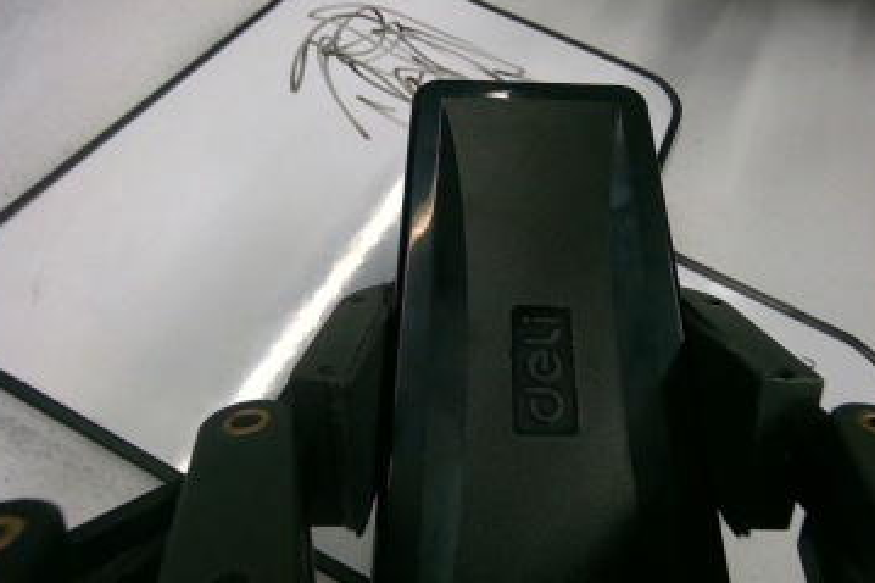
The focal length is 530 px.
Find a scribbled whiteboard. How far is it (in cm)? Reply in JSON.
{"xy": [149, 242], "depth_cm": 14.8}
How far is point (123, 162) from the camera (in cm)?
16.0
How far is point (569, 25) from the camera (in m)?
0.231
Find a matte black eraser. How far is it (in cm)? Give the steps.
Location: (532, 328)
Edge pixels: (398, 331), (678, 331)
Span in the image = 678 - 398 = 280 px
True span ~ 4.2 cm
Distance from the camera = focal length * true span / span in the image = 530 * 4.2 / 280 = 8.0 cm
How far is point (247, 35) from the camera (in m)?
0.194
